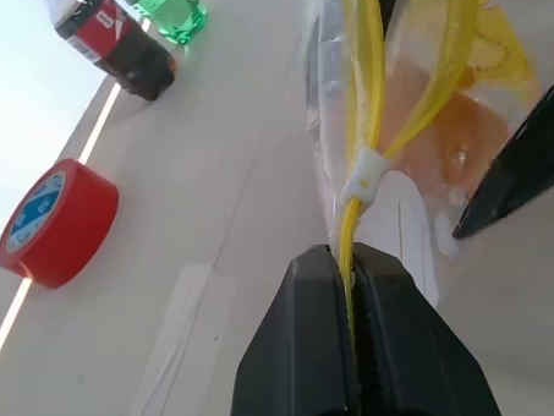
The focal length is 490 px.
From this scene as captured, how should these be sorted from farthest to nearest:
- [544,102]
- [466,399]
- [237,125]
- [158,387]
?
1. [237,125]
2. [158,387]
3. [544,102]
4. [466,399]

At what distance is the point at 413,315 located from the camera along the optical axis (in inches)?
2.71

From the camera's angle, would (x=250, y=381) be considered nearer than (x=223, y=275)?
Yes

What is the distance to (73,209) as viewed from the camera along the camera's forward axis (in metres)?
0.408

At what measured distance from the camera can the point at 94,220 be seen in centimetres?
42.1

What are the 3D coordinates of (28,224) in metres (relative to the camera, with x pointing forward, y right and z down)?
(0.422, -0.215, 0.015)

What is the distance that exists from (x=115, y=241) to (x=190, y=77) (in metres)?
0.191

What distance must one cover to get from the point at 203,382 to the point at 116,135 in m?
0.379

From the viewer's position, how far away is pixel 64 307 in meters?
0.414

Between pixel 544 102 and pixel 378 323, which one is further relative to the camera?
pixel 544 102

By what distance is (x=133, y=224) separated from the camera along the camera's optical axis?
1.351 ft

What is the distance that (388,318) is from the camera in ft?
0.222

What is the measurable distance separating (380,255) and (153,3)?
52.3 cm

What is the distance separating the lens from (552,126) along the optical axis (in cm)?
12.5

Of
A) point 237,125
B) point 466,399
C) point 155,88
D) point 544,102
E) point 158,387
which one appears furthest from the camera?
point 155,88

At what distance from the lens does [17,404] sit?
14.62 inches

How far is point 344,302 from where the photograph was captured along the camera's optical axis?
2.78 inches

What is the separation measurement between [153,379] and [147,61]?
35.6 cm

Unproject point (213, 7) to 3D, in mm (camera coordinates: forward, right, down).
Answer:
(582, -75, -239)

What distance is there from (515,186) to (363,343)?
0.090m

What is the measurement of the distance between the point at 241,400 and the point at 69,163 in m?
0.416

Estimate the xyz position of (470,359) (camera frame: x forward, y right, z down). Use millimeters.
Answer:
(64, 26, 21)

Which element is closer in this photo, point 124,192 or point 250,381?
point 250,381
